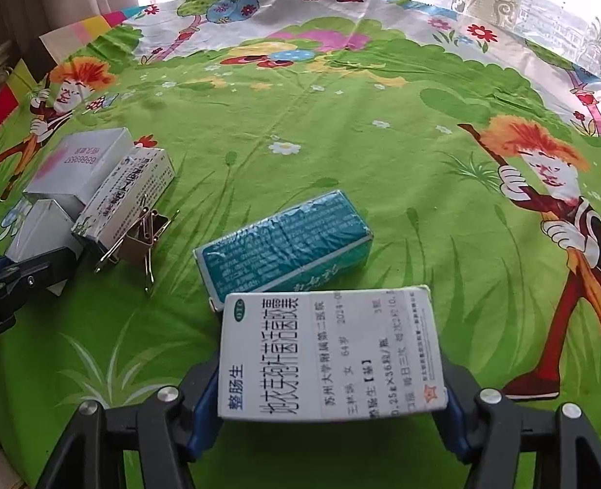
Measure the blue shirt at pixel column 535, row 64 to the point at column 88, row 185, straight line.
I can't find the blue shirt in this picture.
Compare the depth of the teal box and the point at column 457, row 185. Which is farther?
the point at column 457, row 185
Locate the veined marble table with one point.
I can't find the veined marble table in this picture.
